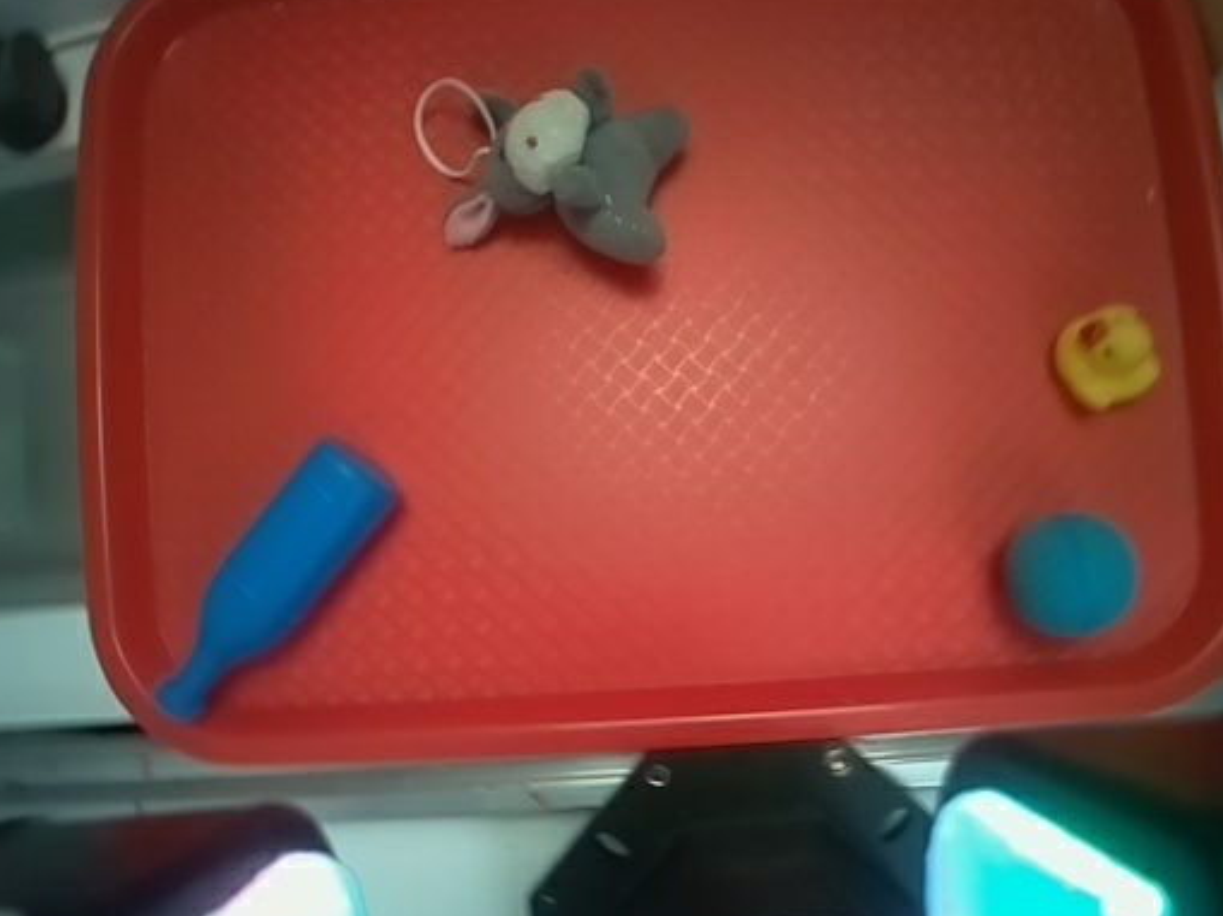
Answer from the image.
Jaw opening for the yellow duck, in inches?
1.3

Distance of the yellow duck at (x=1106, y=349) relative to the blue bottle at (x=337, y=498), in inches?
10.1

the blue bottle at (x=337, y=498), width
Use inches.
1.2

